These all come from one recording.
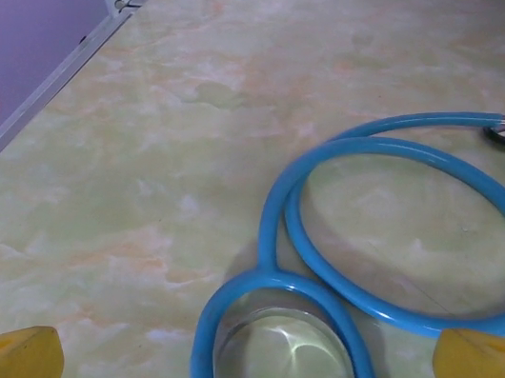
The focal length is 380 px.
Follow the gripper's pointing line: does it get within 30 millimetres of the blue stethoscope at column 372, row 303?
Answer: No.
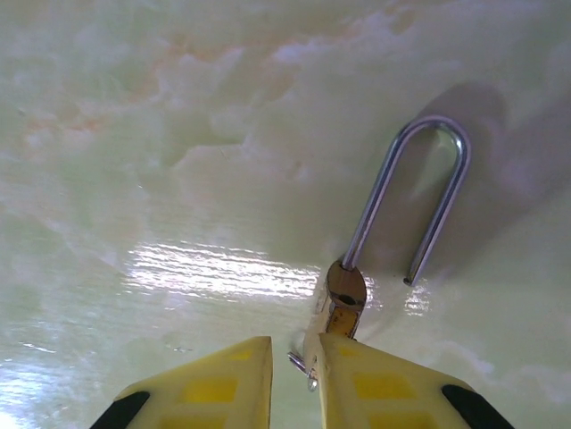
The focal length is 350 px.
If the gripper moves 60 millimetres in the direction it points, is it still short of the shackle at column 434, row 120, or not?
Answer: No.
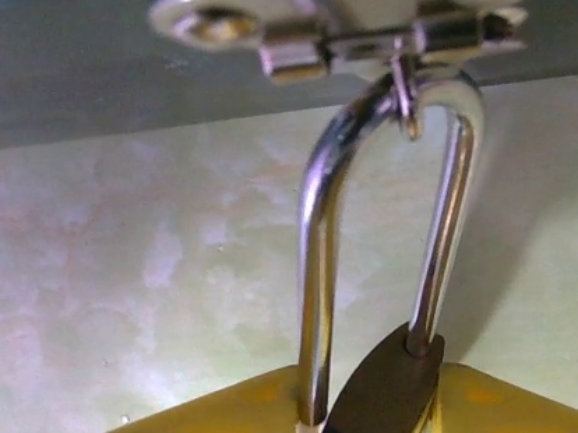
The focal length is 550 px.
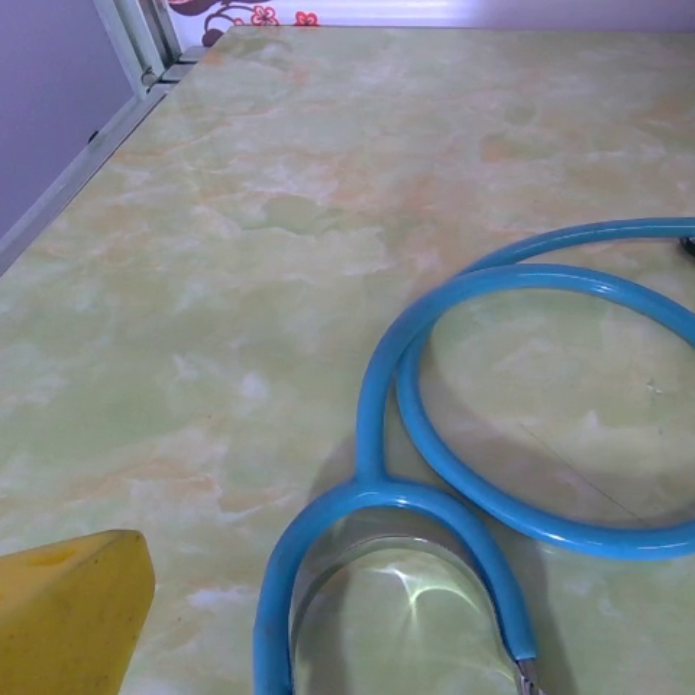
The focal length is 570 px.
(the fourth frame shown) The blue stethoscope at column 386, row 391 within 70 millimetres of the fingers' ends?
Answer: No.
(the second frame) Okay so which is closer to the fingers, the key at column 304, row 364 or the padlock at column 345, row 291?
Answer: The padlock.
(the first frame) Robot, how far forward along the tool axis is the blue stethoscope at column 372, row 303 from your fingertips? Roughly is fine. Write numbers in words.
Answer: Forty-seven millimetres.
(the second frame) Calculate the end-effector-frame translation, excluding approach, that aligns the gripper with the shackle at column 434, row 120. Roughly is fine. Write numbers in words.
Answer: Forty-two millimetres right, fifty-five millimetres up.
